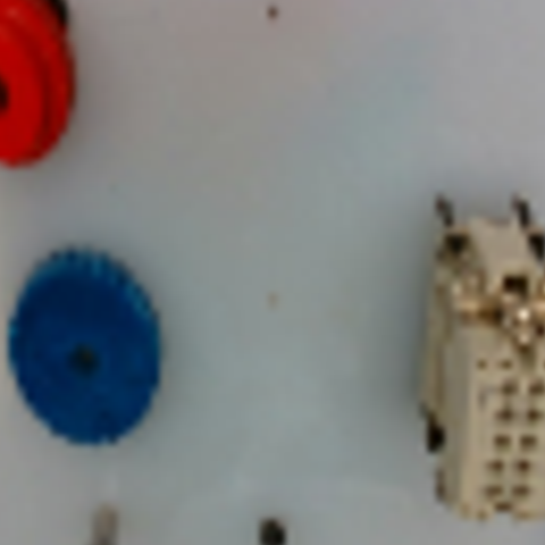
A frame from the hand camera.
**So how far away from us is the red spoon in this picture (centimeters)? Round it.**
Not visible

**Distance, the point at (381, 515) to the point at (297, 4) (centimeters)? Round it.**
Roughly 26 centimeters

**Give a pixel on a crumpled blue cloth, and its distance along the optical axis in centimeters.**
Not visible

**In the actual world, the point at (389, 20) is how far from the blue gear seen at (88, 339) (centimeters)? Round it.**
Roughly 21 centimeters

